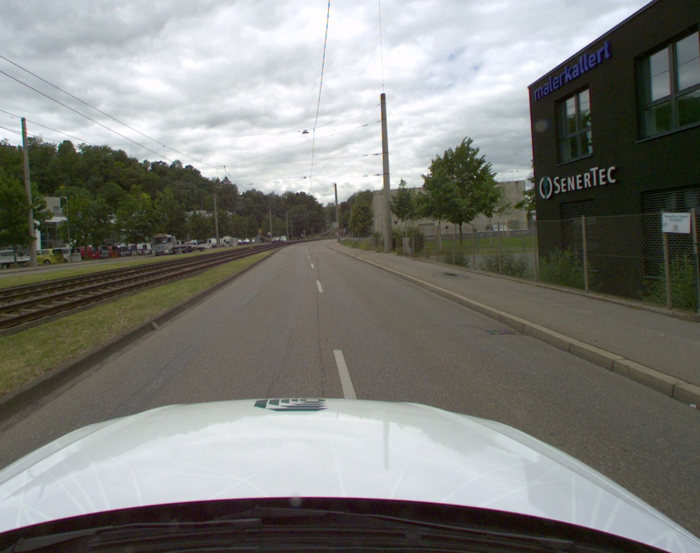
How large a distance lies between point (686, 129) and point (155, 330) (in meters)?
13.4

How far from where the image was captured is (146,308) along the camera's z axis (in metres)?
8.50

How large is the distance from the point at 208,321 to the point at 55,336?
249 centimetres

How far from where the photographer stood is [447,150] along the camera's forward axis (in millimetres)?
35893

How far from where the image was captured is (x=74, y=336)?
6.17 meters

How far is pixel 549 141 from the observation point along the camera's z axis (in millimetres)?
17998

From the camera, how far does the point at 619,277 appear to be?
8919 millimetres

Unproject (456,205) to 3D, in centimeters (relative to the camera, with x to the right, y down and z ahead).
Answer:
(598, -417, 2620)

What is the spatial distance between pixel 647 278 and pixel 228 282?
35.5 ft

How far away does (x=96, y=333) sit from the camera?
6.27 meters

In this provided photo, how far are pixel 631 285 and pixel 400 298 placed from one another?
432cm

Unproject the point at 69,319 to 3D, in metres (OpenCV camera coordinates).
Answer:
(-5.44, 0.84, 7.76)

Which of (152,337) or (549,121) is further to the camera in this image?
(549,121)

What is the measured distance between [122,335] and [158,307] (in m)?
2.73

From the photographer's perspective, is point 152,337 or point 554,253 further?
point 554,253

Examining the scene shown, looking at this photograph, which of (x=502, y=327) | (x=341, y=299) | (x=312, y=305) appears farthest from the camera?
(x=341, y=299)

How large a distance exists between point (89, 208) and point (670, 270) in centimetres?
4892

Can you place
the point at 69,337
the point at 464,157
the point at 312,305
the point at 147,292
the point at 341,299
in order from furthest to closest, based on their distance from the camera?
1. the point at 464,157
2. the point at 147,292
3. the point at 341,299
4. the point at 312,305
5. the point at 69,337

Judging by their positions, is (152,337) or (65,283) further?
(65,283)

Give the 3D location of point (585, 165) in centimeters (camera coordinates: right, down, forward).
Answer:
(787, -381, 1597)

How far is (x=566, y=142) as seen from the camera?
57.1 ft

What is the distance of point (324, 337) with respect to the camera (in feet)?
21.7

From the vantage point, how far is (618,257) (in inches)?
350
